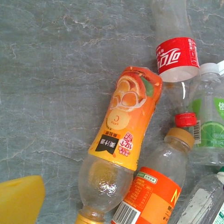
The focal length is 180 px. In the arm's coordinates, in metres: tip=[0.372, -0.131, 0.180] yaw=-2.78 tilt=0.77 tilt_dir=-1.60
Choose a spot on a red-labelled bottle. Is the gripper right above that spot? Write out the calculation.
Red-labelled bottle: pixel (176, 58)
Where the gripper would land: (99, 169)
Error right in the picture ≈ 0.103 m
Error up in the picture ≈ 0.146 m
Picture right, in the arm's axes = (cos(yaw), sin(yaw)) = (cos(-2.78), sin(-2.78)) = (-0.935, -0.354)
Picture up, in the arm's axes = (-sin(yaw), cos(yaw)) = (0.354, -0.935)
Move = error right · picture right + error up · picture up = 0.103 · (-0.935, -0.354) + 0.146 · (0.354, -0.935) = (-0.045, -0.173) m
Goal = tip + move = (0.372, -0.131) + (-0.045, -0.173) = (0.327, -0.304) m
Distance to move = √((-0.045)² + (-0.173)²) = 0.179 m
Lined up (within 0.02 m)? 0.179 ≥ 0.02, so no
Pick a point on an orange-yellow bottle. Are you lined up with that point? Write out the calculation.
Orange-yellow bottle: pixel (126, 121)
Where the gripper would land: (99, 169)
Error right in the picture ≈ 0.029 m
Error up in the picture ≈ 0.052 m
Picture right, in the arm's axes = (cos(yaw), sin(yaw)) = (cos(-2.78), sin(-2.78)) = (-0.935, -0.354)
Picture up, in the arm's axes = (-sin(yaw), cos(yaw)) = (0.354, -0.935)
Move = error right · picture right + error up · picture up = 0.029 · (-0.935, -0.354) + 0.052 · (0.354, -0.935) = (-0.009, -0.059) m
Goal = tip + move = (0.372, -0.131) + (-0.009, -0.059) = (0.363, -0.190) m
Distance to move = √((-0.009)² + (-0.059)²) = 0.060 m
Lined up (within 0.02 m)? 0.060 ≥ 0.02, so no
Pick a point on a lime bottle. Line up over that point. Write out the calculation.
Lime bottle: pixel (215, 126)
Where the gripper would land: (99, 169)
Error right in the picture ≈ 0.158 m
Error up in the picture ≈ 0.051 m
Picture right, in the arm's axes = (cos(yaw), sin(yaw)) = (cos(-2.78), sin(-2.78)) = (-0.935, -0.354)
Picture up, in the arm's axes = (-sin(yaw), cos(yaw)) = (0.354, -0.935)
Move = error right · picture right + error up · picture up = 0.158 · (-0.935, -0.354) + 0.051 · (0.354, -0.935) = (-0.130, -0.104) m
Goal = tip + move = (0.372, -0.131) + (-0.130, -0.104) = (0.242, -0.235) m
Distance to move = √((-0.130)² + (-0.104)²) = 0.166 m
Lined up already (within 0.02 m)? 0.166 ≥ 0.02, so no
